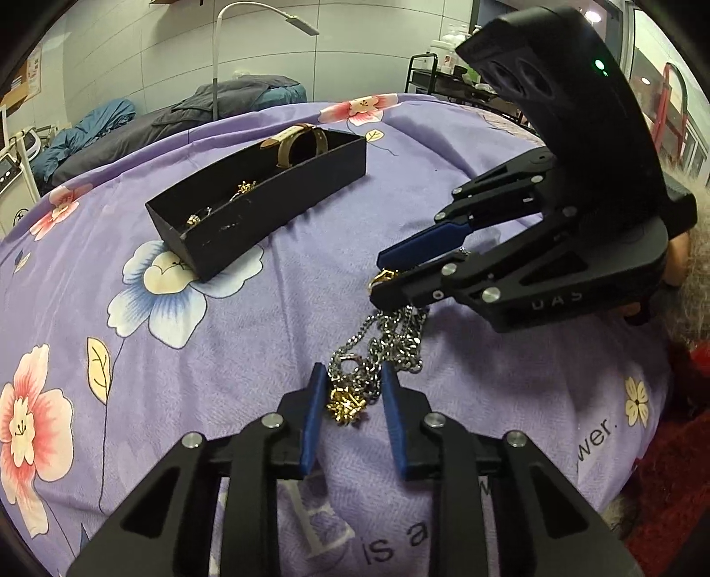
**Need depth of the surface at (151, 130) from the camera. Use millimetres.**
591mm

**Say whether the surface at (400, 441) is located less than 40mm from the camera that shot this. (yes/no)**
No

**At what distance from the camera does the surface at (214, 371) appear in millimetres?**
123mm

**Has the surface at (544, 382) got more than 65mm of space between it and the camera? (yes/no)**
Yes

